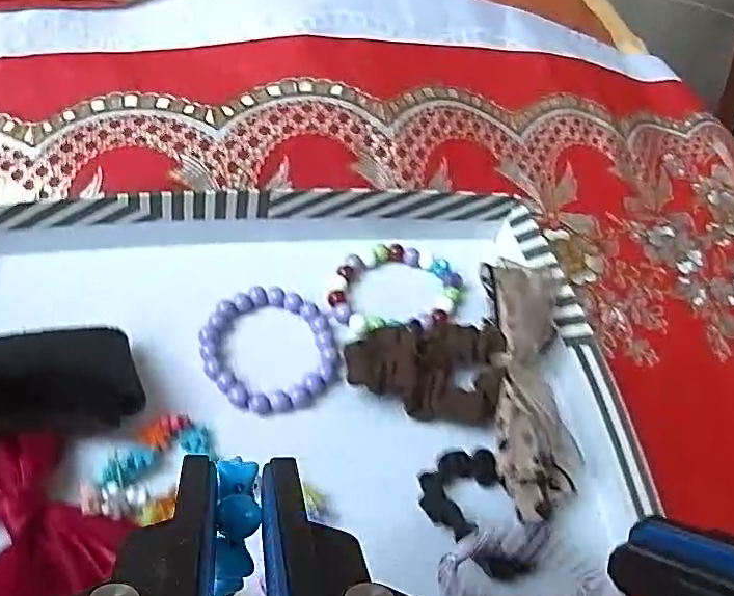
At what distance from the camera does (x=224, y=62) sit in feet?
1.246

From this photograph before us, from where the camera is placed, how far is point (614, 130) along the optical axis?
47.4 centimetres

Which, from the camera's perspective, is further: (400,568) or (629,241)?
(629,241)

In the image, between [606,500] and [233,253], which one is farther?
[233,253]

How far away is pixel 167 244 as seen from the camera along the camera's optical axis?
0.324m

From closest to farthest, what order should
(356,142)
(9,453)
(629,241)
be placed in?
1. (9,453)
2. (356,142)
3. (629,241)

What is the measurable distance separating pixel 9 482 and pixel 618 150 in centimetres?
46.3

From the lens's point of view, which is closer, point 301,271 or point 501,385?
point 501,385

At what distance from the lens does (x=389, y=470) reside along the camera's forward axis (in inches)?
10.84

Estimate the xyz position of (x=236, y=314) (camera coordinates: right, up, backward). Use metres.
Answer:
(-0.063, -0.008, -0.307)

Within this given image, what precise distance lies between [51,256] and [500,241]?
256 mm

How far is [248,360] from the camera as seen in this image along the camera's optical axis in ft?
0.963

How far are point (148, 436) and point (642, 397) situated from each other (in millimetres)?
265

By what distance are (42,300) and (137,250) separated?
0.188 feet

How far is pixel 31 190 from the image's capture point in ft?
1.026

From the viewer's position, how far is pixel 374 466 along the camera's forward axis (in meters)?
0.275

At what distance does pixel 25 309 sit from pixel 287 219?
143mm

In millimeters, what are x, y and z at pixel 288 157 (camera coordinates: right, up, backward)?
(-45, 83, -368)

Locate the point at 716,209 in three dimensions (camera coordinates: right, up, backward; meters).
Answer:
(0.302, 0.076, -0.485)

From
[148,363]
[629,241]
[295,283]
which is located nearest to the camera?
[148,363]

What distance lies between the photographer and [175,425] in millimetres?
256

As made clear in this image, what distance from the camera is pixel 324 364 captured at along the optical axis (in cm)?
29.6

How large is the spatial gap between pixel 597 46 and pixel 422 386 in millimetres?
388
